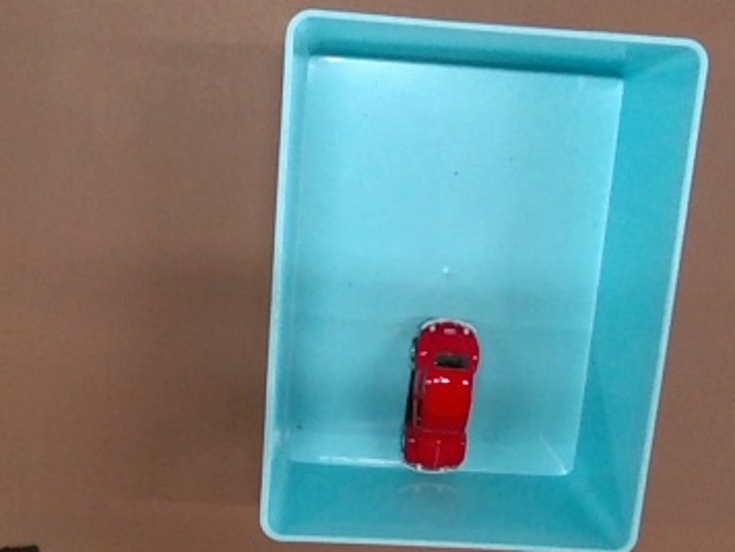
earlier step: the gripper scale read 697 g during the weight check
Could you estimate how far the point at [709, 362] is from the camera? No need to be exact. 60 centimeters
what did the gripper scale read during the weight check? it read 697 g.
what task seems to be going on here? picking or placing a toy car
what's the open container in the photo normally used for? holding or storing things
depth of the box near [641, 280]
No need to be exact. 52 centimeters
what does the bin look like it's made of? it looks like it's made of plastic.
